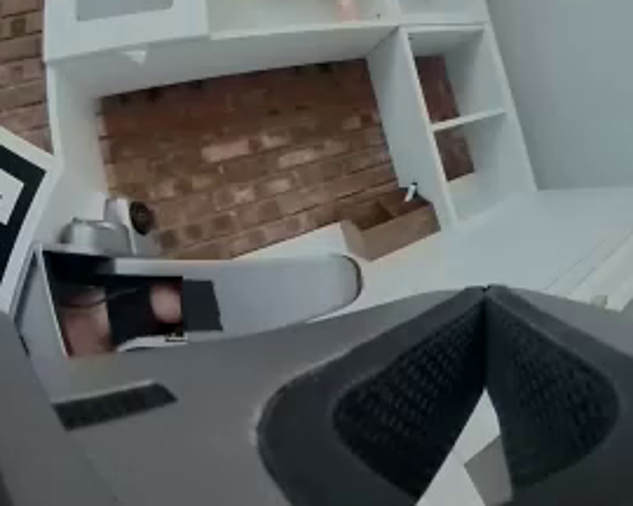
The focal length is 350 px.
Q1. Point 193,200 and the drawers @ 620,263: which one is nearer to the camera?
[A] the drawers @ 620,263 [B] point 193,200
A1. [A] the drawers @ 620,263

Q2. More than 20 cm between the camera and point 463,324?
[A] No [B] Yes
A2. [A] No

